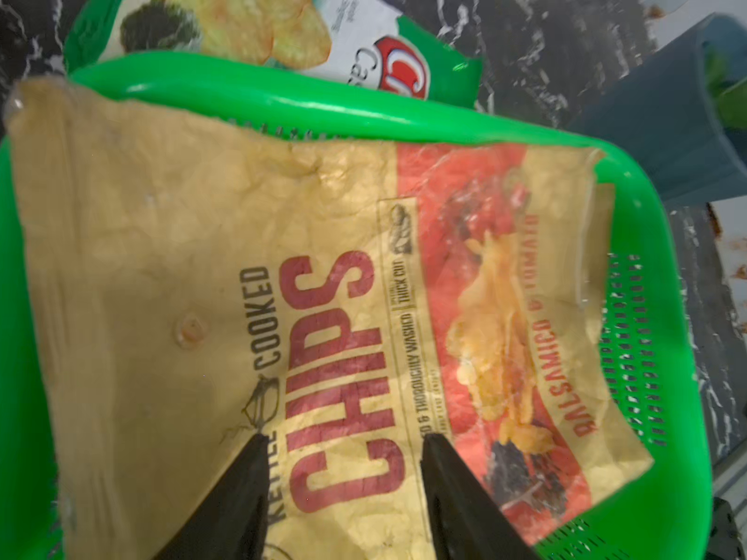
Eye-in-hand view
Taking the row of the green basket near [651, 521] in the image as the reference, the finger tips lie above it.
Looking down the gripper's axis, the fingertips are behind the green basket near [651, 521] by 6 cm.
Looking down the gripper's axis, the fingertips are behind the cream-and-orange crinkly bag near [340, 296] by 6 cm.
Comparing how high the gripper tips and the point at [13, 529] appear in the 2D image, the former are higher.
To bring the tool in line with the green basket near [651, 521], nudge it right.
